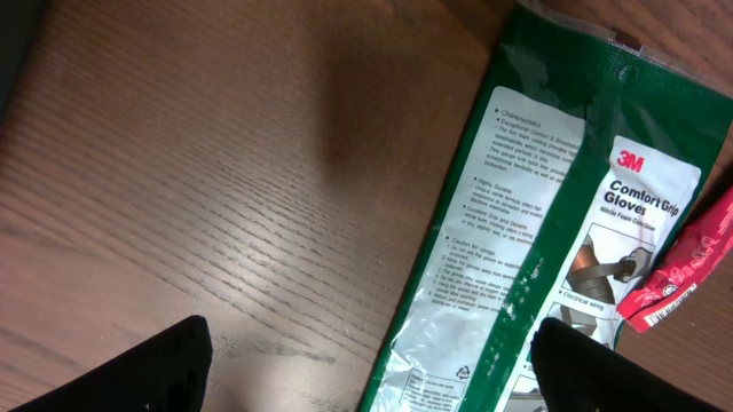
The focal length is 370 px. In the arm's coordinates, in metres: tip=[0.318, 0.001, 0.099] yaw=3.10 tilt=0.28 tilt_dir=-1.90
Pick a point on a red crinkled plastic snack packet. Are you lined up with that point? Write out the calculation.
Red crinkled plastic snack packet: at (701, 247)
Spot straight below the gripper: (351, 231)
Gap right in the picture ≈ 0.191 m
Gap up in the picture ≈ -0.006 m
Picture right, in the arm's axes = (cos(yaw), sin(yaw)) = (cos(3.10), sin(3.10)) = (-0.999, 0.042)
Picture up, in the arm's axes = (-sin(yaw), cos(yaw)) = (-0.042, -0.999)
Move = gap right · picture right + gap up · picture up = 0.191 · (-0.999, 0.042) + (-0.006) · (-0.042, -0.999) = (-0.191, 0.014) m
Goal = tip + move = (0.318, 0.001) + (-0.191, 0.014) = (0.127, 0.015) m
Distance to move = √((-0.191)² + 0.014²) = 0.192 m
Lined up (within 0.02 m)? 0.192 ≥ 0.02, so no
